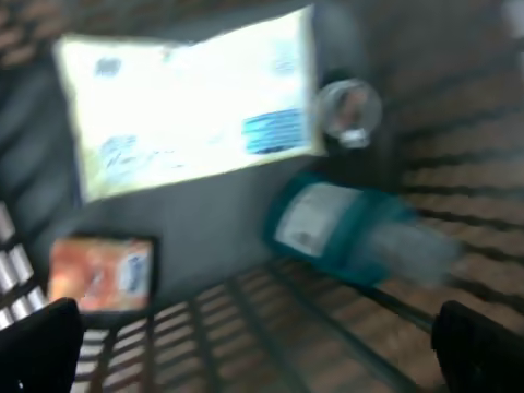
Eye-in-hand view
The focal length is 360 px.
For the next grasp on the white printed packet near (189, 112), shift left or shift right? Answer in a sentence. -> For alignment with the white printed packet near (189, 112), the direction of travel is left.
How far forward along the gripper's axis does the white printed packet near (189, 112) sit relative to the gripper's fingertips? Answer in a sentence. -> Looking down the gripper's axis, the fingertips are behind the white printed packet near (189, 112) by 0.237 m.
